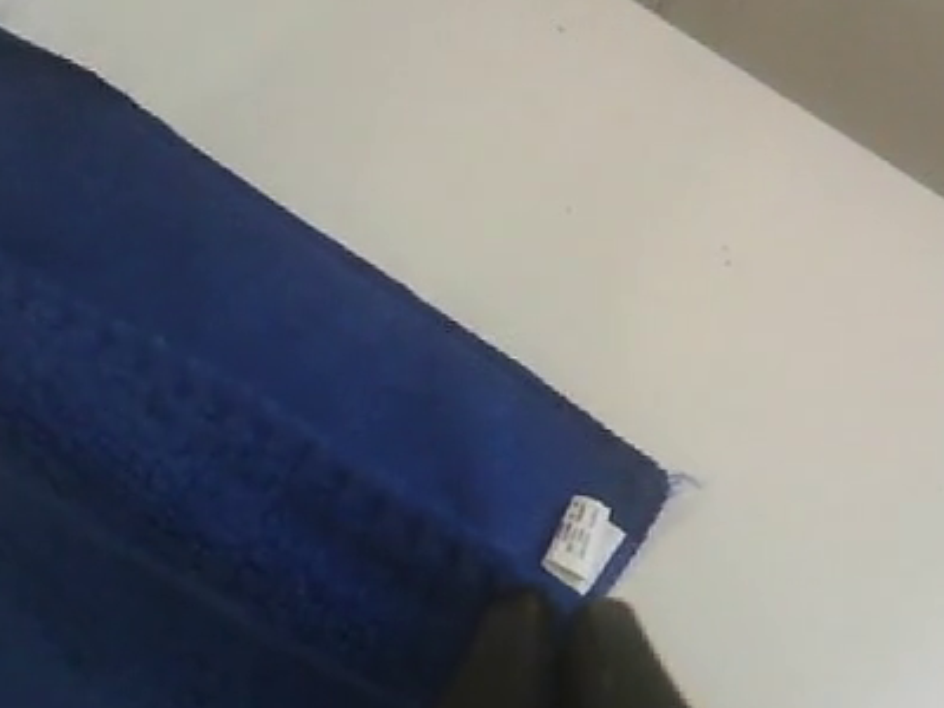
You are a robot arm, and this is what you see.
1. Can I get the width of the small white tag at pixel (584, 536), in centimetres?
It's about 1.9 centimetres across.
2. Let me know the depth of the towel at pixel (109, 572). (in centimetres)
Approximately 31.4 centimetres.
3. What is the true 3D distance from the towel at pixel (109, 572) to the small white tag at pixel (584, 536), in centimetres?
About 13.8 centimetres, straight-line.
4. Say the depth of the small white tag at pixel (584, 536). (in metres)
Estimated at 0.364 metres.
